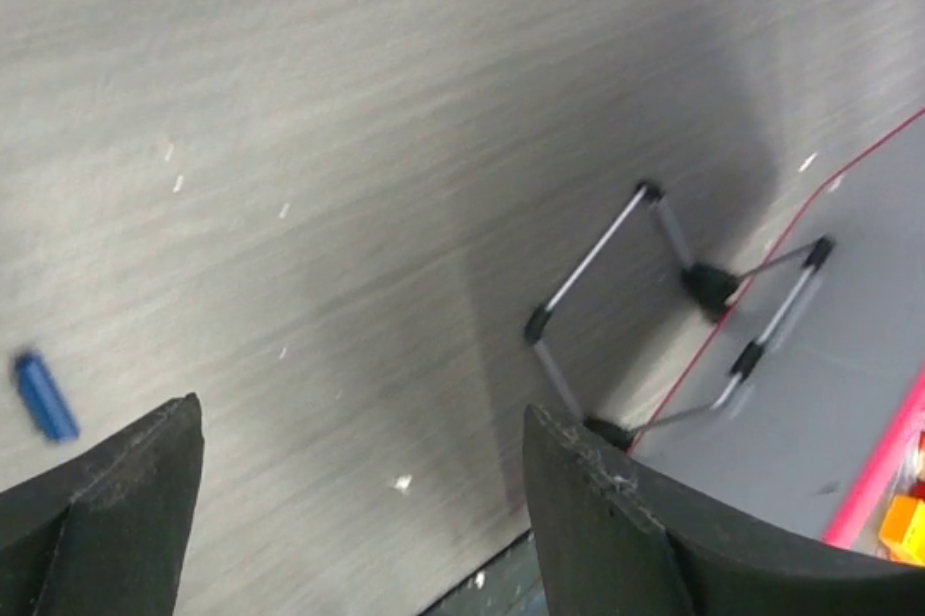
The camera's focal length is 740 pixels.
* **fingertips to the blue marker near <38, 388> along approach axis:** 4 inches
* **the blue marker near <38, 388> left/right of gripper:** Left
